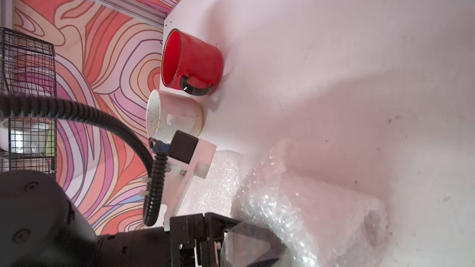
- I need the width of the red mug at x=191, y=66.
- 0.118 meters
